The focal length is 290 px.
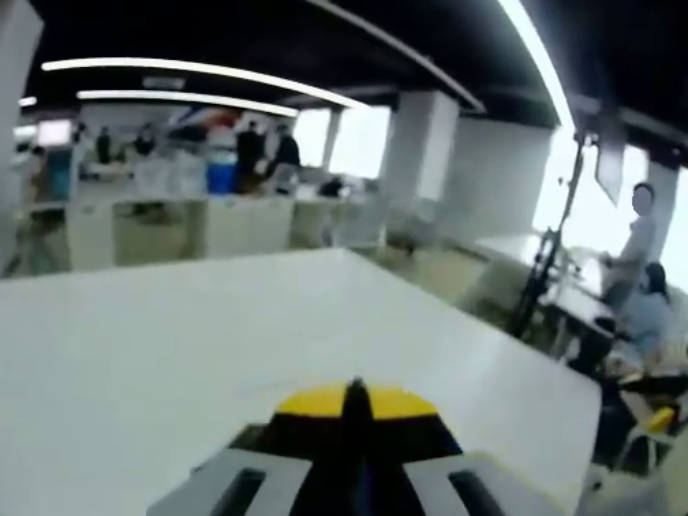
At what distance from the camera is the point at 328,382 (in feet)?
1.690

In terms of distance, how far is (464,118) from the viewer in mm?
4731

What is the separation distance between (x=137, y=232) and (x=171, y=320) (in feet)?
11.365

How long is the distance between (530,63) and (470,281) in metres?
3.002

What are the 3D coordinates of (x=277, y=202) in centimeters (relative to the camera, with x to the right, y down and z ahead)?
(-57.7, -48.1, 245.7)

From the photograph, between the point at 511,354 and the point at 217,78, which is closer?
the point at 511,354

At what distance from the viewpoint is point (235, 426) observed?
14.61 inches

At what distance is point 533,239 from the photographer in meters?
3.249

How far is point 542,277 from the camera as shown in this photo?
87.3 centimetres

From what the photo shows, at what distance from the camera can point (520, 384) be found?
556mm

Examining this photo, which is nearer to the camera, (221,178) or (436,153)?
(221,178)

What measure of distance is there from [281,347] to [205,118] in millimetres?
7960

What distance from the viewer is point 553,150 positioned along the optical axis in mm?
3630

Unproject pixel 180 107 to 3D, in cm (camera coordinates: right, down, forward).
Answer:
(-427.2, -391.9, 594.3)

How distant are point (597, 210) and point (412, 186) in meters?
2.967

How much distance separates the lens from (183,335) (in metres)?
0.543

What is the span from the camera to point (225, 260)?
3.168ft

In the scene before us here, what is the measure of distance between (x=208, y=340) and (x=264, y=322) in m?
0.151

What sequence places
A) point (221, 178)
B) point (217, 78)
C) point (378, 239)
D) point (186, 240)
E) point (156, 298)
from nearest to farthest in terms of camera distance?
point (156, 298) < point (221, 178) < point (378, 239) < point (186, 240) < point (217, 78)

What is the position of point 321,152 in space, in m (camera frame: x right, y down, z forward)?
(-0.571, -2.630, 6.892)

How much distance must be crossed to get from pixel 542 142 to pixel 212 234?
4.963 m

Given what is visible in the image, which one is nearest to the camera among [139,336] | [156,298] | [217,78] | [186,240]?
[139,336]

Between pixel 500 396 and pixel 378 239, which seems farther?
pixel 378 239
